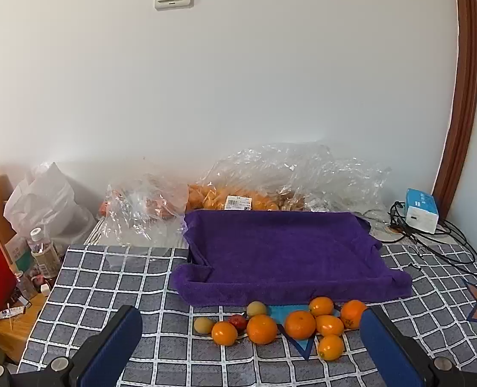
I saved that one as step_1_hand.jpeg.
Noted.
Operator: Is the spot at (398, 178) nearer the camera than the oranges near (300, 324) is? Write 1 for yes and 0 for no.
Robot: 0
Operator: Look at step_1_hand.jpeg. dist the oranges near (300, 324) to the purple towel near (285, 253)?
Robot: ~17.4 cm
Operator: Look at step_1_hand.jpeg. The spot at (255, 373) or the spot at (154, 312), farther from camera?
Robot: The spot at (154, 312)
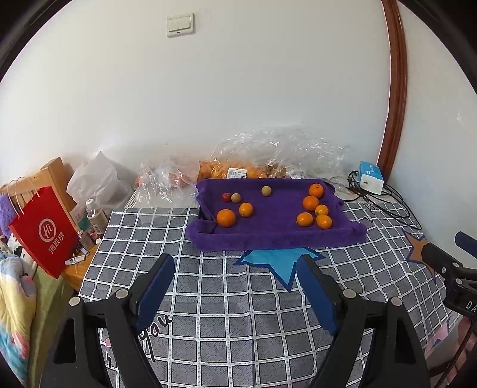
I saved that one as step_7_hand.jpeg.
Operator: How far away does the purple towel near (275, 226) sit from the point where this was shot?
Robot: ~38.6 cm
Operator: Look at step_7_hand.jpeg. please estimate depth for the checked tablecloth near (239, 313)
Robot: ~24.2 cm
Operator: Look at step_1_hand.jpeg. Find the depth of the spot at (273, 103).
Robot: ~59.6 cm
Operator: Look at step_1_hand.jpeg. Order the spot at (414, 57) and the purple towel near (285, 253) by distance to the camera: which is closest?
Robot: The purple towel near (285, 253)
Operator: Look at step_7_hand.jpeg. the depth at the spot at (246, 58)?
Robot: ~42.5 cm
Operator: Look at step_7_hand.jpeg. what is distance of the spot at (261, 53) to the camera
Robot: ~41.3 cm
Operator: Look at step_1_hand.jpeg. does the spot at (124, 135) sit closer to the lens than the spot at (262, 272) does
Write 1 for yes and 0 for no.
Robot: 0
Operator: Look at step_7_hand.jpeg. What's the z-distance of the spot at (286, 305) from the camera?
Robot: ~25.0 cm
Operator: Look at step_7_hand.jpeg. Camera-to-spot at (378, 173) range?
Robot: ~49.8 cm
